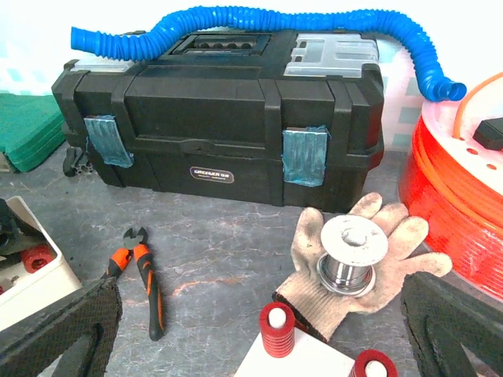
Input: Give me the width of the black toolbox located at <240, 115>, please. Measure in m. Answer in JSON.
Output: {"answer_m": 0.231}
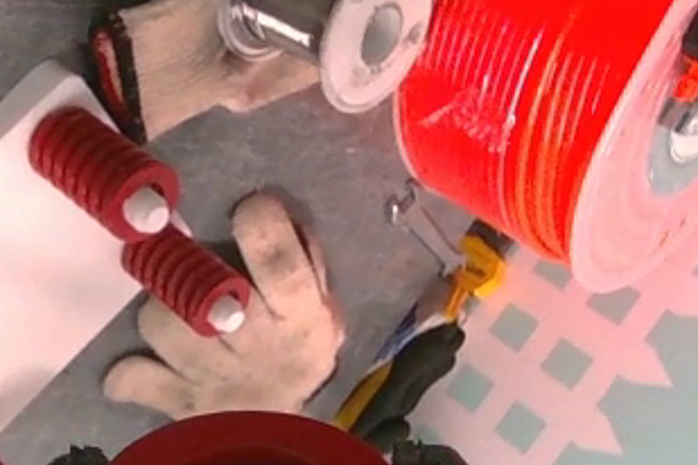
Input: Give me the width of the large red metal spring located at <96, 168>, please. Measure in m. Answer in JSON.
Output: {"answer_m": 0.028}
